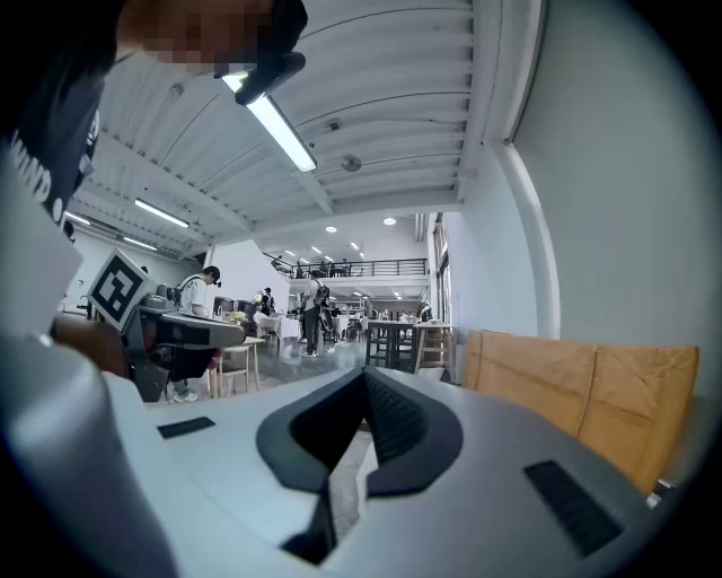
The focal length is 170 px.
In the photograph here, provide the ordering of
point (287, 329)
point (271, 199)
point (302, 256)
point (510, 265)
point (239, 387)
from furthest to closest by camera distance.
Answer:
point (302, 256)
point (287, 329)
point (271, 199)
point (239, 387)
point (510, 265)

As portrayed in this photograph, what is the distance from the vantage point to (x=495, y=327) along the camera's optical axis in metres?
1.308

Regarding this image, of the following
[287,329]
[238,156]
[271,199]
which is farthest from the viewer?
[287,329]

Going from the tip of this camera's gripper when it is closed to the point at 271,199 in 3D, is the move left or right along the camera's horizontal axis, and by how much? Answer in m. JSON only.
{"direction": "left", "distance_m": 1.505}

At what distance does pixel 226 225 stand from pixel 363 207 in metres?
3.231

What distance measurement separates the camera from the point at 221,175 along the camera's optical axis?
175.8cm

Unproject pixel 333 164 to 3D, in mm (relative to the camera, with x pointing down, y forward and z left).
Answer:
(-1470, 1816, 355)

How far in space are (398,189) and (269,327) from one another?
3.620 metres

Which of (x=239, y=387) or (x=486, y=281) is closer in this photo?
(x=486, y=281)

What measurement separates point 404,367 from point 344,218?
2.655 metres

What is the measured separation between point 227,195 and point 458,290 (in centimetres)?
423.3

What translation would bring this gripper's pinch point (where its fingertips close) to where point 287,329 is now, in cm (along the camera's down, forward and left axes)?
(91.6, 330.2, 161.0)

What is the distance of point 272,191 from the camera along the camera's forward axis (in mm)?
2264

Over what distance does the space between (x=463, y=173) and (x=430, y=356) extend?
3.164 m

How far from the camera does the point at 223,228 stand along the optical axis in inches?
130.41

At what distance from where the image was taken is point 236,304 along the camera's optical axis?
445.5 centimetres

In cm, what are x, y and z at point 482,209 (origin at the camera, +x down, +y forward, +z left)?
(-79.4, 150.0, -127.5)

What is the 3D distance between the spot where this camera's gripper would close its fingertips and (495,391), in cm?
162.6

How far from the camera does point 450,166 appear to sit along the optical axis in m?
1.704

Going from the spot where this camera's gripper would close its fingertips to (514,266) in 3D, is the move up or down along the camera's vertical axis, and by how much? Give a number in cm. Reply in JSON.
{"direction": "up", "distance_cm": 17.9}

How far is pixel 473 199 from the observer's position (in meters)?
1.702

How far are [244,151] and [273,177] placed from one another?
0.551 m

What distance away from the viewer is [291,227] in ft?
9.628

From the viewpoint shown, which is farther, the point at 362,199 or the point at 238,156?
the point at 362,199

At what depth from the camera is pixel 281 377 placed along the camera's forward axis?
222.8 cm

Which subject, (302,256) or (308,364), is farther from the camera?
(302,256)

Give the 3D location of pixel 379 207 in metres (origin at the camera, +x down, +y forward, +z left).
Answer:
(-1.134, 2.369, -0.255)
